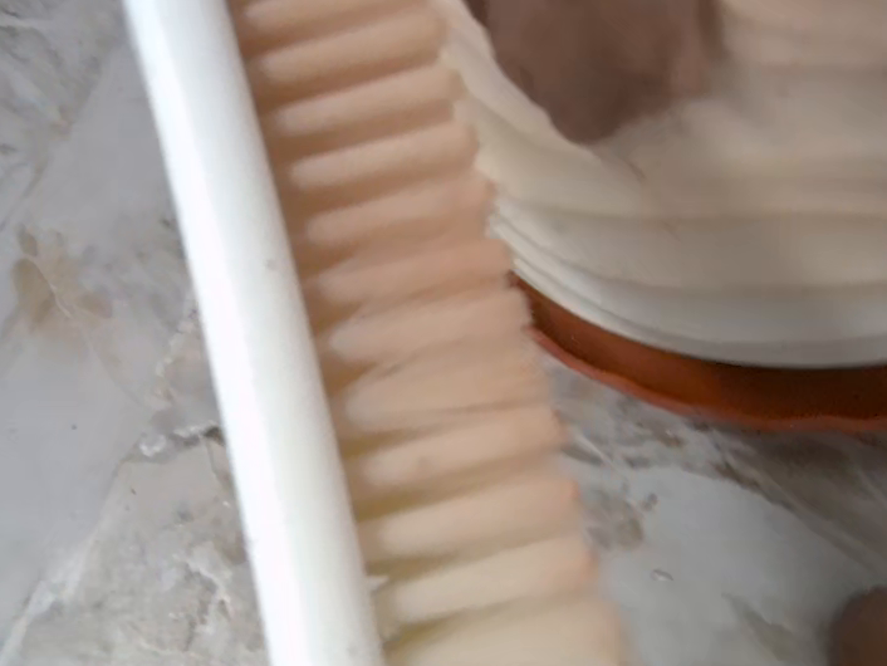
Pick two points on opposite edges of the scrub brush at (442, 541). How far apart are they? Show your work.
Physical size: about 3.0 cm
Edge pixels: (252, 566), (581, 524)
Apparent size = sqrt((581 - 252)^2 + (566 - 524)^2) = 332 px
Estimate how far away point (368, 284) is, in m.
0.078
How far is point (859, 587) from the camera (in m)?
0.198
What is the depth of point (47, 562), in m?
0.259
